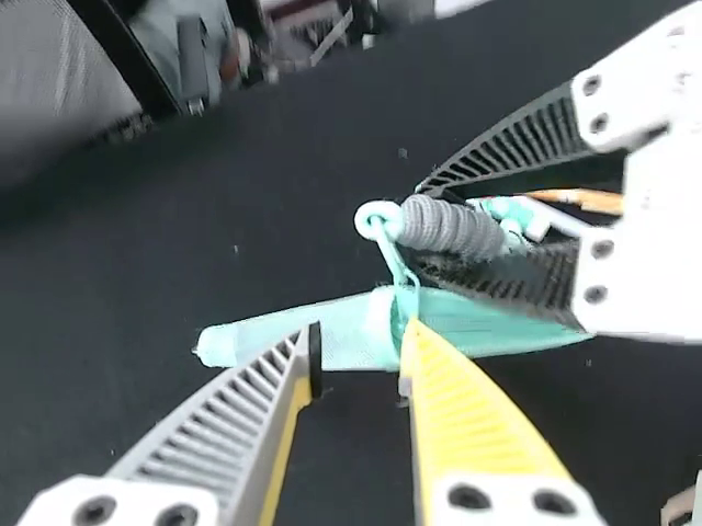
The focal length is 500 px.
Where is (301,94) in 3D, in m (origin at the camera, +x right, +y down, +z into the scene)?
(-0.040, -0.169, 0.522)

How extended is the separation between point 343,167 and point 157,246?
182mm

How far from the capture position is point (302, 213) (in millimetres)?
443

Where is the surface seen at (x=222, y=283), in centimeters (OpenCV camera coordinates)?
(-9.7, 2.2, 41.4)

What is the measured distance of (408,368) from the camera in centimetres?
11.4

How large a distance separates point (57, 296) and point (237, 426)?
0.397 m

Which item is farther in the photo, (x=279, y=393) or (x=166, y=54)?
(x=166, y=54)

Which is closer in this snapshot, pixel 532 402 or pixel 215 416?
pixel 215 416

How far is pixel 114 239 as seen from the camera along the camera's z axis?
448 millimetres

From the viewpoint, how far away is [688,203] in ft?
0.315

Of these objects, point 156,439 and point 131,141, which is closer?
point 156,439

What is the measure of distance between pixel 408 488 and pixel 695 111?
11.21 inches

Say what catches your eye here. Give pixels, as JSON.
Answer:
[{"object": "pouch", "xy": [351, 329]}]

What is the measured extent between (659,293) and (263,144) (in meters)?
0.432

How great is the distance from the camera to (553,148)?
0.134m

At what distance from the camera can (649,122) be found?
0.364 ft

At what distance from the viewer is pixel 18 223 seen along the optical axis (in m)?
0.469

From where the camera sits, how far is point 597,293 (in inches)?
4.51
